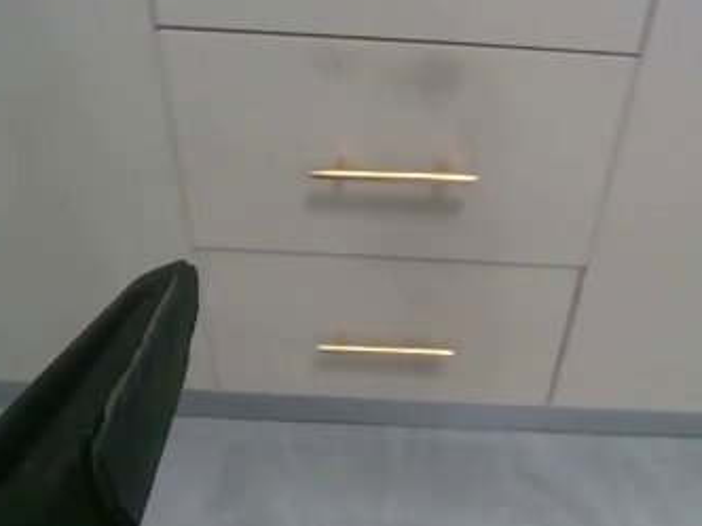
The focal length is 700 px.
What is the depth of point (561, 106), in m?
0.582
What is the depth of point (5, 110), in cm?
59.7
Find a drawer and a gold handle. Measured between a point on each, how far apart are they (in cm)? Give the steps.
Drawer: at (294, 104), depth: about 58.5 cm
Gold handle: at (341, 172), depth: about 61.3 cm
Gap across the image: about 6.4 cm
Depth gap = 61.3 - 58.5 = 2.8 cm
Straight-line distance = sqrt(gap across the image^2 + depth gap^2) = sqrt(6.4^2 + 2.8^2) = 7.0 cm
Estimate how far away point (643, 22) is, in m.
0.538
